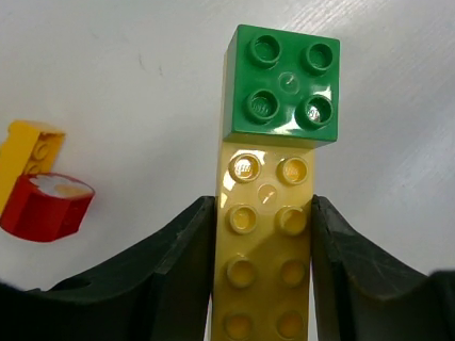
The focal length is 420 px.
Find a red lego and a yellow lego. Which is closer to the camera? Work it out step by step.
Red lego: at (46, 207), depth ≈ 26.3 cm
Yellow lego: at (264, 192), depth ≈ 13.3 cm
Comparison: 13.3 < 26.3
Answer: yellow lego
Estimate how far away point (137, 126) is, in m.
0.329
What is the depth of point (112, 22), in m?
0.318
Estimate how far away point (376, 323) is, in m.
0.046
